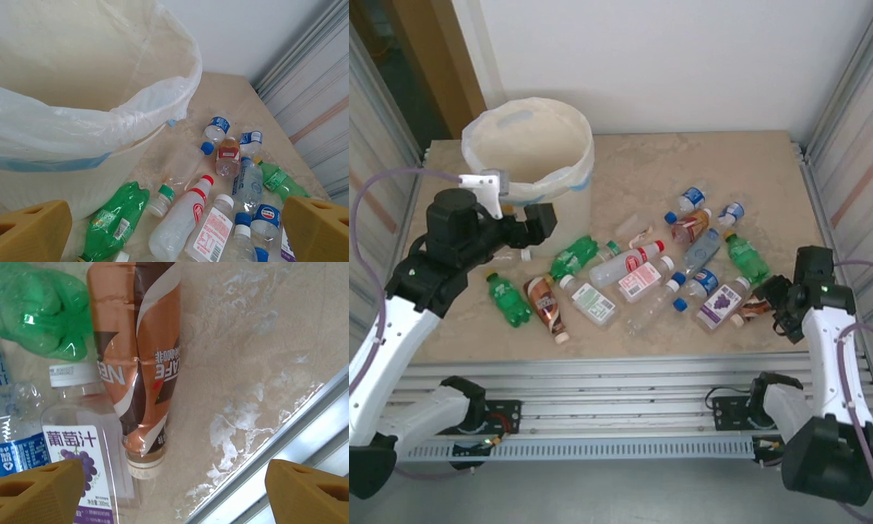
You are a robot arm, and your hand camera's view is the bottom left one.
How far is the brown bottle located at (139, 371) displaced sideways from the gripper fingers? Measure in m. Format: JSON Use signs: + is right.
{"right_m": -0.022}
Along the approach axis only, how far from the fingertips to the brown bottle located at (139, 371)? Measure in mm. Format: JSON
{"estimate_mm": 53}
